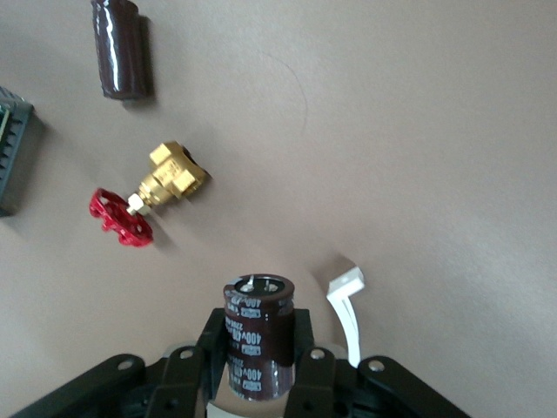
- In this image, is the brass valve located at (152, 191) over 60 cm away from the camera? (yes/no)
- No.
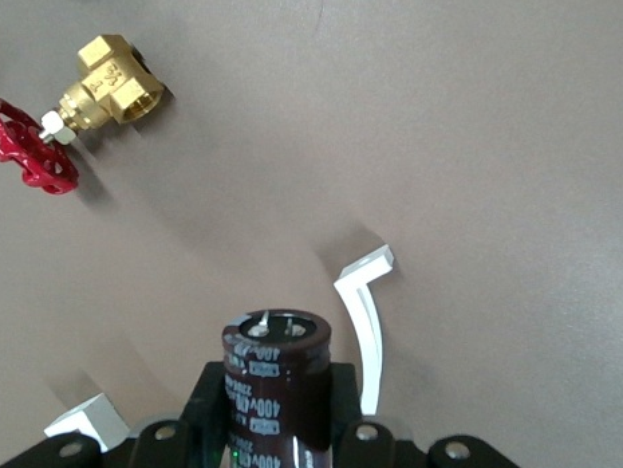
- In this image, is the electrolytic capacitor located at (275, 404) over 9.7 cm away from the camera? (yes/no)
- Yes.
